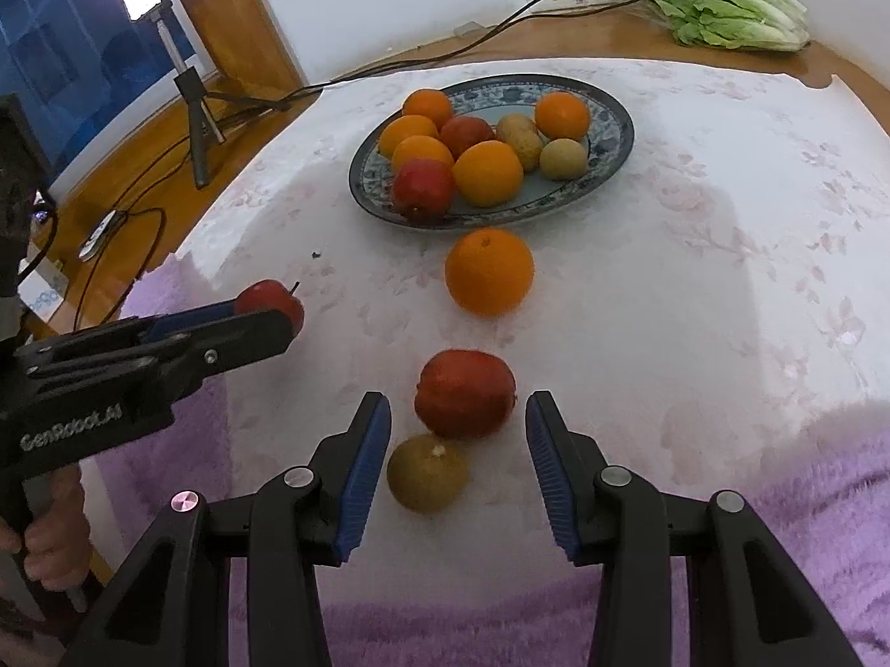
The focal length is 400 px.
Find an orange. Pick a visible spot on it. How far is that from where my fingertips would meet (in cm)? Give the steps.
Where the fingertips would meet: at (463, 410), depth ≈ 12.9 cm
Orange: at (489, 270), depth ≈ 14.8 cm
Ahead = object depth - fingertip depth = 14.8 - 12.9 = 1.9 cm
Right of the fingertips ≈ 1.0 cm
Down from the fingertips ≈ -4.8 cm
Straight-line distance = √(ahead² + right² + down²) = √(1.9² + 1.0² + (-4.8)²) = 5.3 cm
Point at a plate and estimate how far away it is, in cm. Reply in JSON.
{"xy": [497, 96], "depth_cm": 27.3}
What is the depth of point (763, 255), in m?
0.147
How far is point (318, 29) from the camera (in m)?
0.410
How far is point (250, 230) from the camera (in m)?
0.265
